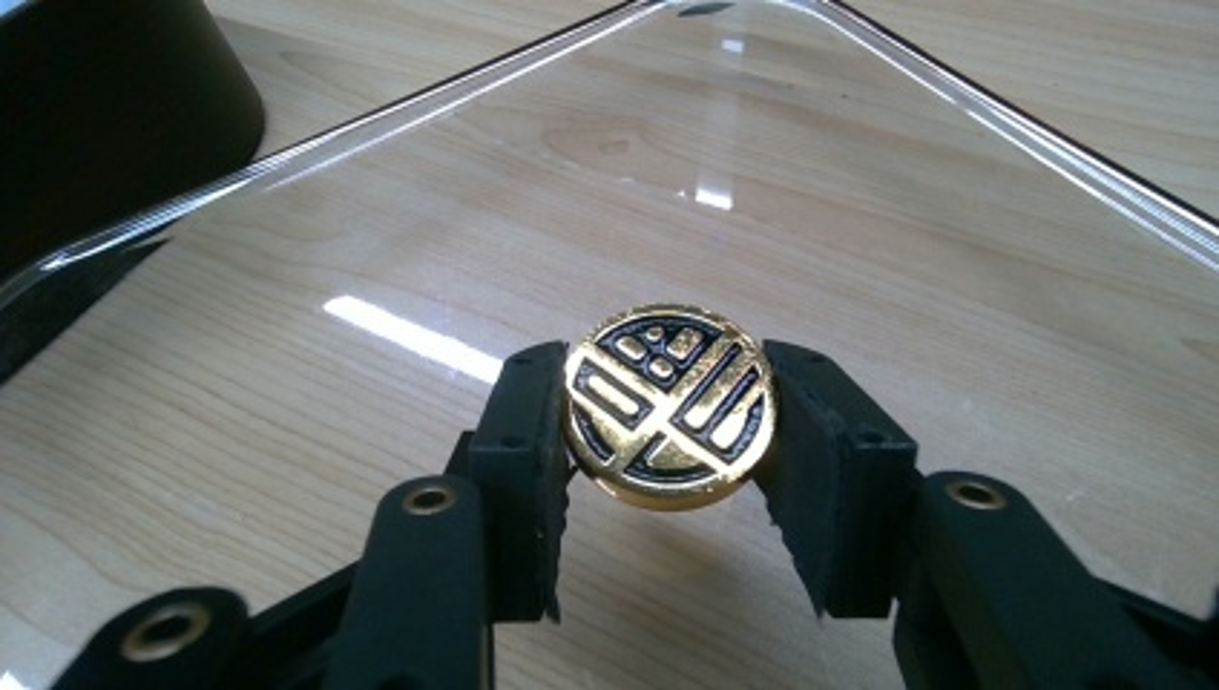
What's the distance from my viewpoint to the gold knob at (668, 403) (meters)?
Around 0.090m.
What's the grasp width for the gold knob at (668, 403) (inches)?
Somewhere near 1.2in.
